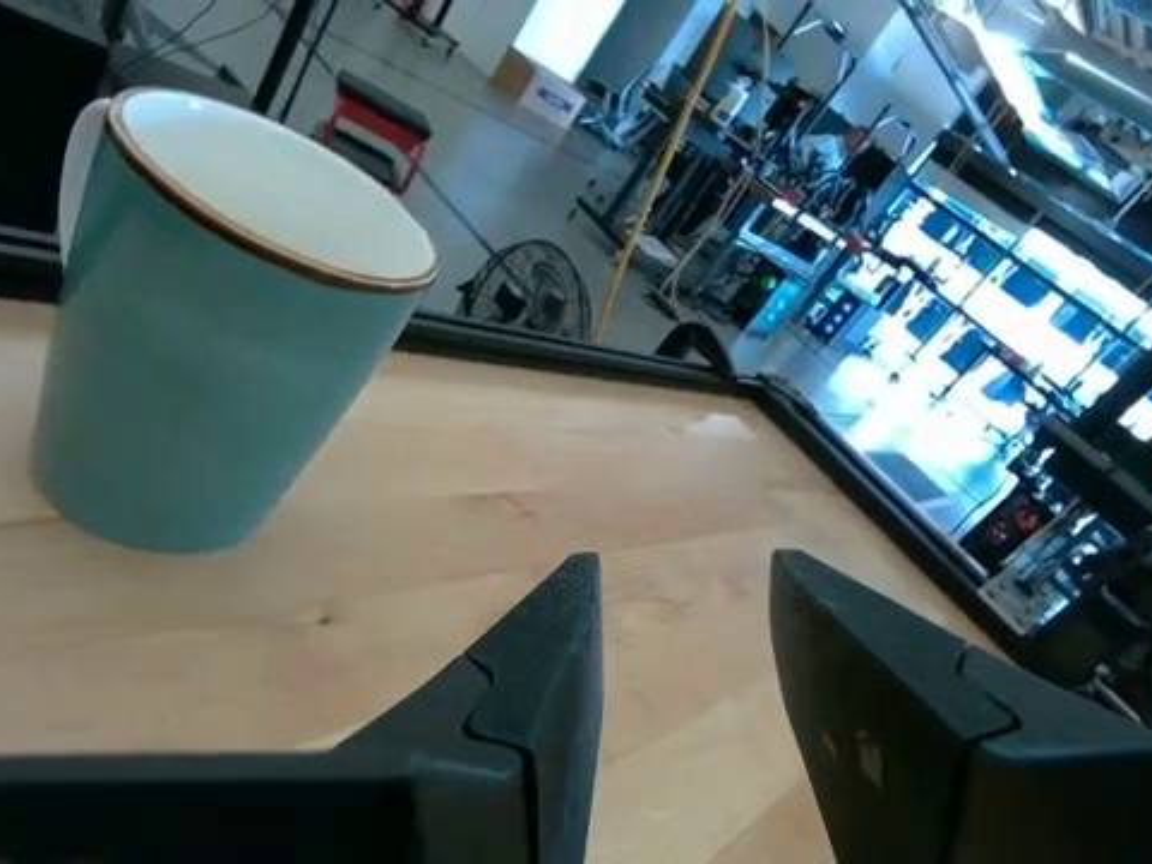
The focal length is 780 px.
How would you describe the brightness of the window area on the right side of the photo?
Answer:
The window area is very bright and appears overexposed.
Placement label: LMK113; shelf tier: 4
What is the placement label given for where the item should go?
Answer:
LMK113
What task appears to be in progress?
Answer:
The gripper appears to be positioned near a mug on a wooden table, possibly in order to pick it up.
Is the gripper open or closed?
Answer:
The gripper is open, with a visible gap between its two fingers.
